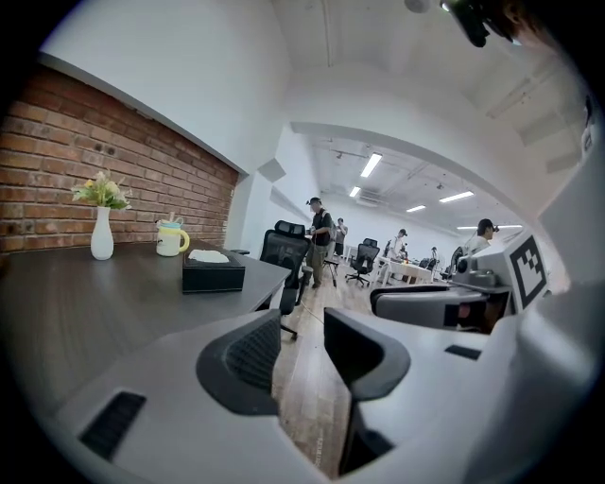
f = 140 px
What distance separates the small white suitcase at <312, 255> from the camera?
I don't see any small white suitcase in this image.
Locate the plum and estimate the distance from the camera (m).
I don't see a plum.
